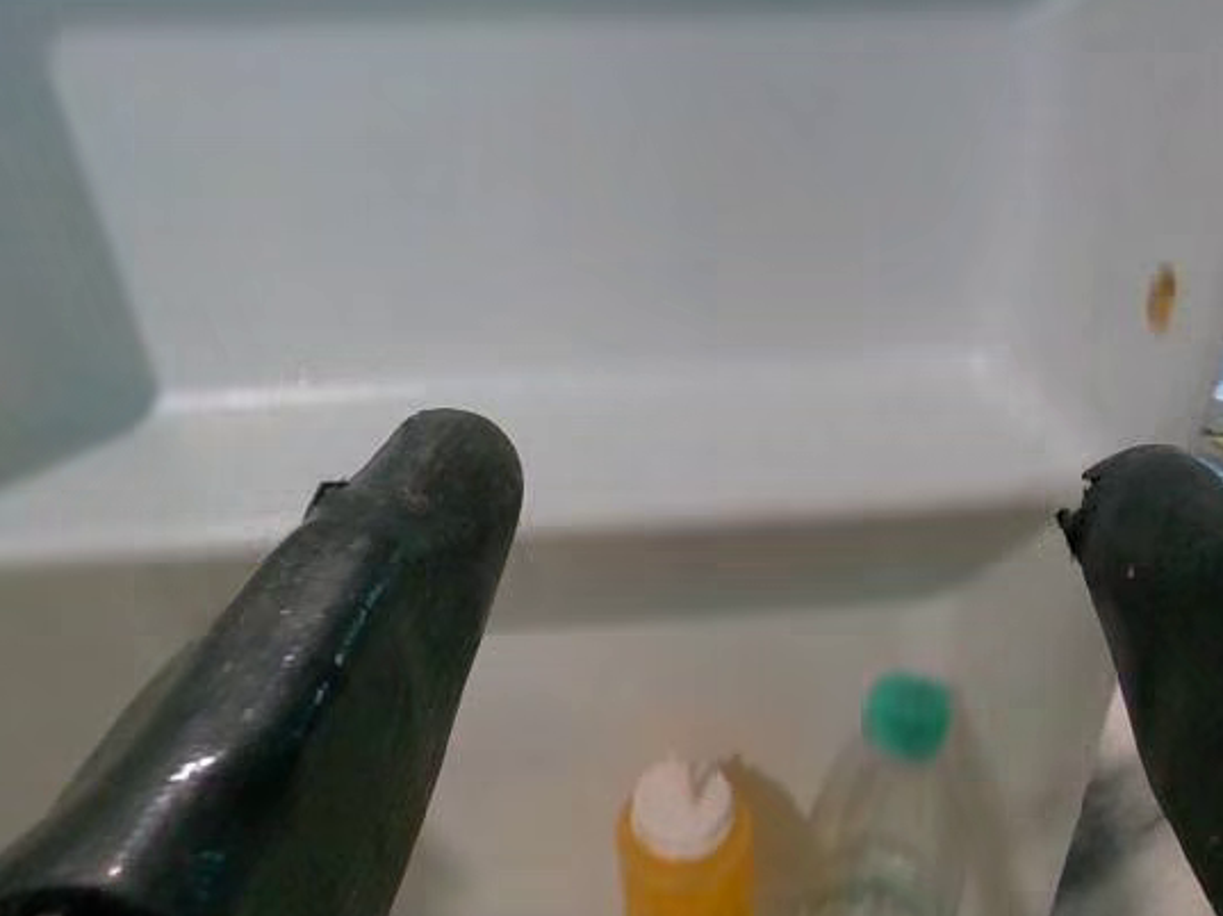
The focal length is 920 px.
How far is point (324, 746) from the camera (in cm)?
5.9
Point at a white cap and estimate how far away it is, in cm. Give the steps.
Position in the image: (684, 807)
Opposite edges: (634, 801), (735, 820)
Apparent size = sqrt((735 - 634)^2 + (820 - 801)^2) = 103 px
Actual size: about 3.9 cm
Depth = focal length * actual size / apparent size = 920 * 3.9 / 103 = 34.8 cm
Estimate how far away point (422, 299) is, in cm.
26.2
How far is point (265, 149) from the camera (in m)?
0.238
